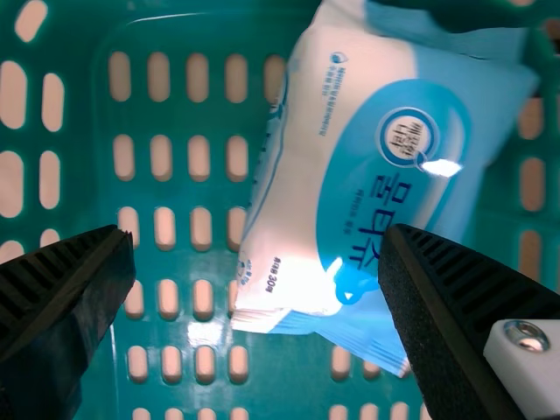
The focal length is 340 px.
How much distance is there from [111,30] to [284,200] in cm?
10.5

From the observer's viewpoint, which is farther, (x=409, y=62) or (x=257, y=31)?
(x=257, y=31)

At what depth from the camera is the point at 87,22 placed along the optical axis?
136mm

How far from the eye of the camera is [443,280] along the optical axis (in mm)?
86

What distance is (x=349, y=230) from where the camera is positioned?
12.8cm

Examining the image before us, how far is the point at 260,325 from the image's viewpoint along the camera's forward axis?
15.6 cm

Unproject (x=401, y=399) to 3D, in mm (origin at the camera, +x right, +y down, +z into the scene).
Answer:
(69, 111, 192)

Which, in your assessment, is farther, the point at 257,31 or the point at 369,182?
the point at 257,31

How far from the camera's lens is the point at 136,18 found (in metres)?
0.145

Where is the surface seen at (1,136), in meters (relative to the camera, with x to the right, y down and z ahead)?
(-0.097, -0.024, 0.118)

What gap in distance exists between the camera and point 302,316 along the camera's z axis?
14.6 cm

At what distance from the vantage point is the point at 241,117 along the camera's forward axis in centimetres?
15.8

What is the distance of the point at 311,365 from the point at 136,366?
0.304 ft

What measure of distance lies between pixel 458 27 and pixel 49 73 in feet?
0.544

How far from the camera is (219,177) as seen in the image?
0.534ft

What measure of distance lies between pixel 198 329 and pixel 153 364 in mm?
32

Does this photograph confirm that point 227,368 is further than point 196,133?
Yes
